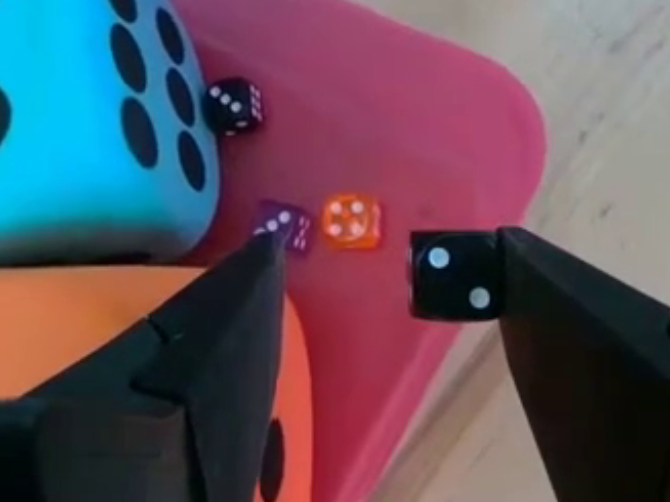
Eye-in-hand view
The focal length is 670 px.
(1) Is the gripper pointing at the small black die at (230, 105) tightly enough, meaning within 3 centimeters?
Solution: No.
